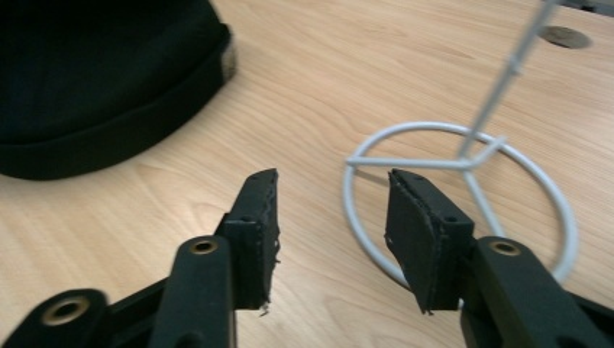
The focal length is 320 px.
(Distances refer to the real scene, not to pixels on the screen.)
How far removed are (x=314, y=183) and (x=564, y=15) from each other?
0.385m

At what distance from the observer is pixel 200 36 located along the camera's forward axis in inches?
9.06

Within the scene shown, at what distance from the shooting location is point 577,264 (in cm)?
16.9

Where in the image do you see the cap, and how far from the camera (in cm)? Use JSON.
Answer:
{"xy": [102, 80], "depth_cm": 20.4}

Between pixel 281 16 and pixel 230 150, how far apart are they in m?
0.211

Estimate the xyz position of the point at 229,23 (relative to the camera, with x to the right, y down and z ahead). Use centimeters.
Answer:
(-8.5, -16.5, 34.6)

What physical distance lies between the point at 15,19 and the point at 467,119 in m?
0.336

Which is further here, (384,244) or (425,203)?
(384,244)

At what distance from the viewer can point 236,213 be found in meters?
0.076

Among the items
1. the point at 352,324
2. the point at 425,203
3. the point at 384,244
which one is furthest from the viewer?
the point at 384,244

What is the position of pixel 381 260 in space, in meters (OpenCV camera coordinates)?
(0.040, 0.046, 0.166)

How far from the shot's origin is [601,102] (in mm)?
260

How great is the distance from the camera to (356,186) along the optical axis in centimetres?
20.3

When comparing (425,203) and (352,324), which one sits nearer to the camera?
(425,203)

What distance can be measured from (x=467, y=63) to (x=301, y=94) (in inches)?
6.44

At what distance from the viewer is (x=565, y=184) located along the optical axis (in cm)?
20.4

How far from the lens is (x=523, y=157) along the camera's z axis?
21.3cm

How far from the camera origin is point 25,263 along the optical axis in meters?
0.169
